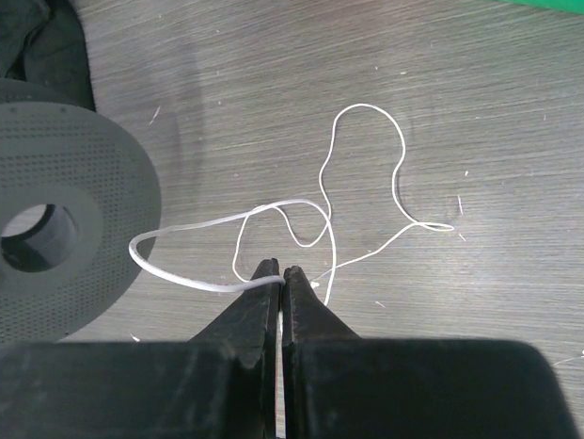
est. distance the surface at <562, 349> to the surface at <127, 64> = 48.1 centimeters
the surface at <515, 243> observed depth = 31.1 centimeters
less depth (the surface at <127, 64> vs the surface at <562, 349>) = the surface at <562, 349>
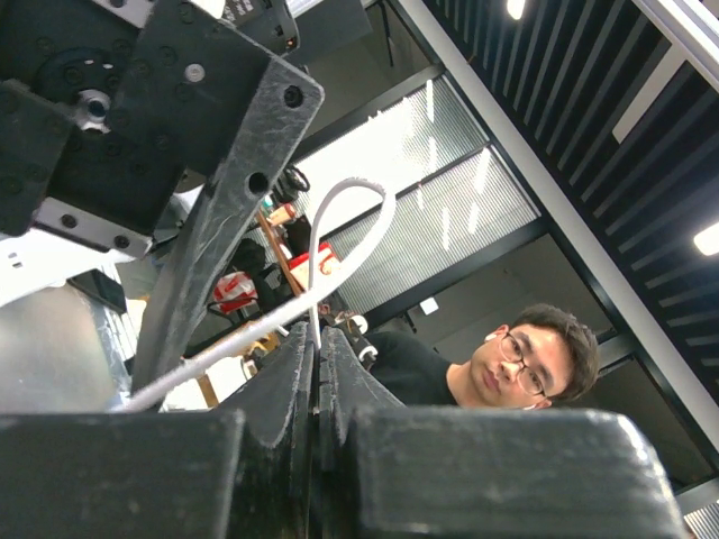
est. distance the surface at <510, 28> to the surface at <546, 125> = 67.2 centimeters
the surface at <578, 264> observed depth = 357.6 centimeters
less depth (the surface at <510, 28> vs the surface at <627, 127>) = the surface at <627, 127>
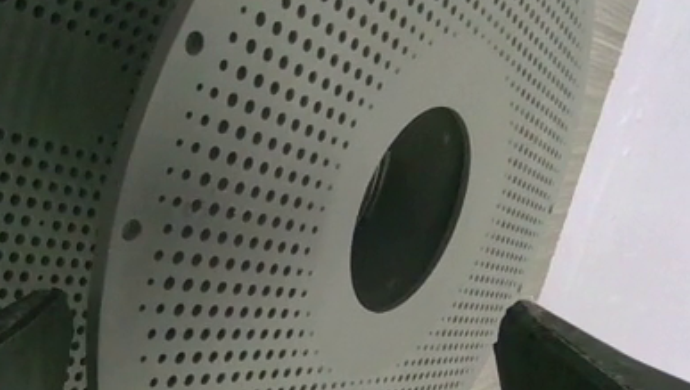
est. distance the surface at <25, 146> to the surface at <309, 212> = 6.8 centimeters
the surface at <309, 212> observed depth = 15.2 centimeters
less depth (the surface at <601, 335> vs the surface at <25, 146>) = the surface at <25, 146>
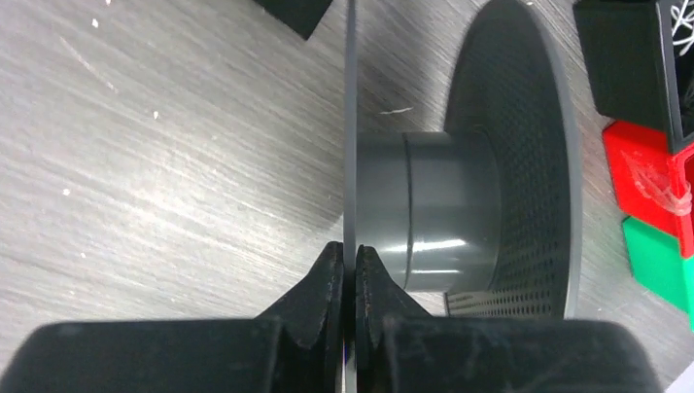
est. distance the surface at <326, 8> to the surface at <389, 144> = 11.6 centimeters
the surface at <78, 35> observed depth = 23.1 centimeters
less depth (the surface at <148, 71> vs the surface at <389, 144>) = the surface at <389, 144>
